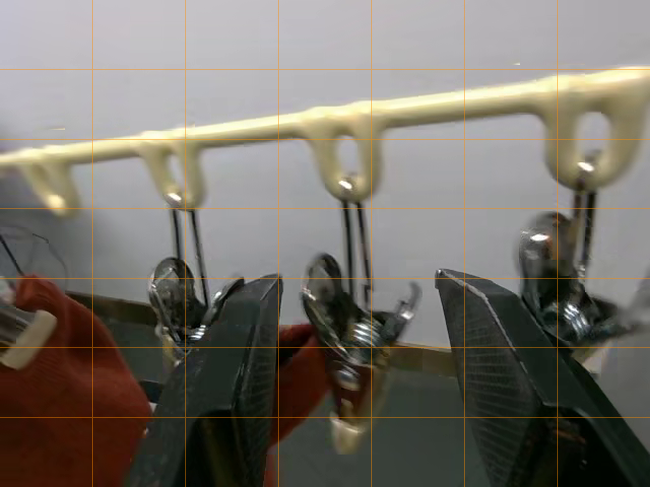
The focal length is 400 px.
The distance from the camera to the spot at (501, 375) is 3 inches.
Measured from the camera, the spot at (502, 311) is 3 inches away.
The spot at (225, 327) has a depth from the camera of 3 inches.
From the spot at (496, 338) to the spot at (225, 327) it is 2 inches.
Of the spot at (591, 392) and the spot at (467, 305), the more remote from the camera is the spot at (467, 305).
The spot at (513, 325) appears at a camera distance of 3 inches.
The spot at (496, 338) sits 3 inches from the camera.
